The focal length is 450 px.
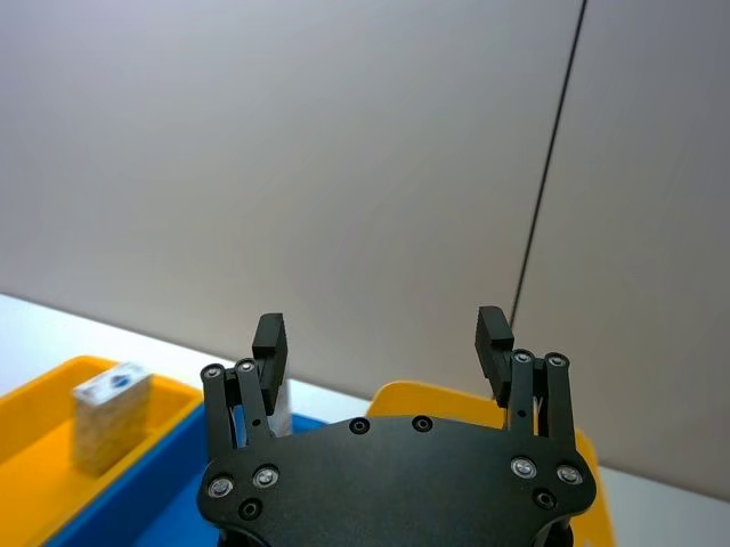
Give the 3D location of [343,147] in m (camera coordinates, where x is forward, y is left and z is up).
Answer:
(0.490, 0.025, 0.135)

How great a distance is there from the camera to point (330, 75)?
1.543ft

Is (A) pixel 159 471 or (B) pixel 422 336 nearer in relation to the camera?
(A) pixel 159 471

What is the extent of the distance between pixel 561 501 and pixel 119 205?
0.654m

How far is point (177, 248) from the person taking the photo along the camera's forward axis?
23.79 inches

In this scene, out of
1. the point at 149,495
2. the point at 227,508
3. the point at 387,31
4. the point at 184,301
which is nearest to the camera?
the point at 227,508

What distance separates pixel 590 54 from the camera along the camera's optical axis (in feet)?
1.303

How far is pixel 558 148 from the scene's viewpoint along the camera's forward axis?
428 millimetres

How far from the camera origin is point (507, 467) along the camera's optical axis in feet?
0.339

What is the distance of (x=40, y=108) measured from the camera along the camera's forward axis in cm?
59.4

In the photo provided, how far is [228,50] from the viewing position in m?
0.494

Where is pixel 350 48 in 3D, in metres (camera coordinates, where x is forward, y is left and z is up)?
(0.456, 0.017, 0.228)

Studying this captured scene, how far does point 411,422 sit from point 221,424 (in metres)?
0.058

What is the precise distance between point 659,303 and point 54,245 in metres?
0.797

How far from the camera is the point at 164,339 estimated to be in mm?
666

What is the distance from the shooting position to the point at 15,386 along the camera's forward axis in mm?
525

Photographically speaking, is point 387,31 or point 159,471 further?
point 387,31

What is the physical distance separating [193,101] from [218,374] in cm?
47.1

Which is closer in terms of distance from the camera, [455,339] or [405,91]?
[405,91]

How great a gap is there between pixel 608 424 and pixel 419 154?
0.369m

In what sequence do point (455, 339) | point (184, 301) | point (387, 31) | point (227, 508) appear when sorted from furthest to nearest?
point (184, 301), point (455, 339), point (387, 31), point (227, 508)

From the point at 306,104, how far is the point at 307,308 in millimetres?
247

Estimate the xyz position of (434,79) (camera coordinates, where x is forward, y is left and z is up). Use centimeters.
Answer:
(44.3, -6.6, 19.1)
